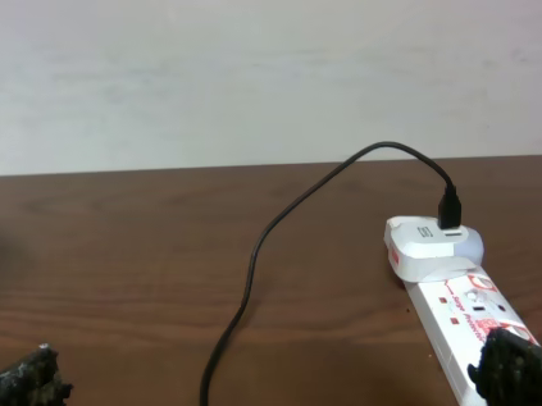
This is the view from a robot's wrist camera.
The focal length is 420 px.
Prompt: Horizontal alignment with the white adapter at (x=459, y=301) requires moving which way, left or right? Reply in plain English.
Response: Relative to my fingers, the white adapter at (x=459, y=301) is on my right.

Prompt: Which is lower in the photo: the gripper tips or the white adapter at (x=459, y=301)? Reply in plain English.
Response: In the photo, the gripper tips appear lower than the white adapter at (x=459, y=301).

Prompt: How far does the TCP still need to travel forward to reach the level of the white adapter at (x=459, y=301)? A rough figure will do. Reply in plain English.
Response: Along where the gripper points, the separation between its tips and the white adapter at (x=459, y=301) is 19 cm.

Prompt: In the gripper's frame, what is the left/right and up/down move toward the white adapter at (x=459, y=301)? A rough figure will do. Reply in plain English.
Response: In the end effector's frame, pointing the fingers straight at the white adapter at (x=459, y=301) calls for a shift of 15 cm right and 11 cm down.

